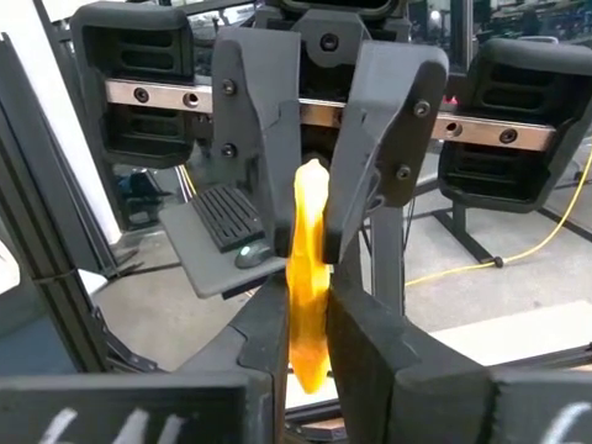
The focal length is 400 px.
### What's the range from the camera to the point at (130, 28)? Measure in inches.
Around 5.4 inches.

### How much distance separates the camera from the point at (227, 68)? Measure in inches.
Estimated at 5.2 inches.

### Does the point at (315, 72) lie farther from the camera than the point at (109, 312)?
No.

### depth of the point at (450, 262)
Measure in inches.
The point at (450, 262) sits about 100.2 inches away.

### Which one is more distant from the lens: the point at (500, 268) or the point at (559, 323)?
The point at (500, 268) is more distant.

